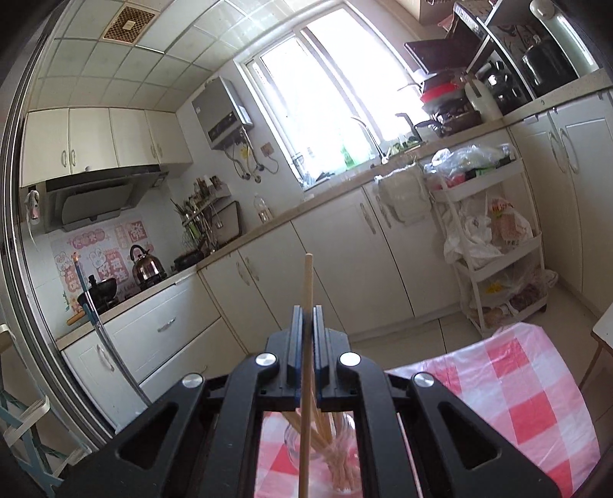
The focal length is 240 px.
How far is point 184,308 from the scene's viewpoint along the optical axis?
122.8 centimetres

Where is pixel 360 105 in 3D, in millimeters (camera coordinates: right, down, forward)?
(355, -1030, 1347)

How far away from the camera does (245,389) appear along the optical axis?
0.063m

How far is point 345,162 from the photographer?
1475 millimetres

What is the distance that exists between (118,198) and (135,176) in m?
0.255

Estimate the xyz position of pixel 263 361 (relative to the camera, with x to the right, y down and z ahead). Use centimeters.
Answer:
(-1.6, 3.8, 7.8)

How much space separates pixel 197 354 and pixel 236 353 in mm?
316

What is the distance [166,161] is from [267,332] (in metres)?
1.535

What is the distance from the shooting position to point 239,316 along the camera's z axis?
1.416 m

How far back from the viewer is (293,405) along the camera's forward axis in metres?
0.068

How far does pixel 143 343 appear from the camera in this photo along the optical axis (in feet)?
2.982

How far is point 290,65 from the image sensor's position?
1404 mm

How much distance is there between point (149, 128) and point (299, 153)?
132.4 cm

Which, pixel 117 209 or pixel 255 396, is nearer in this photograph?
pixel 255 396

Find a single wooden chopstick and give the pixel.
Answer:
(307, 368)

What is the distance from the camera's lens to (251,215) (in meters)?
1.749

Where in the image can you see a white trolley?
[494,245]

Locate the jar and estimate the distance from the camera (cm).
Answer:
[326, 452], 15.6 cm

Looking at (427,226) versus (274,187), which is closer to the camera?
(427,226)

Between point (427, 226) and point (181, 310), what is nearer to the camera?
point (427, 226)
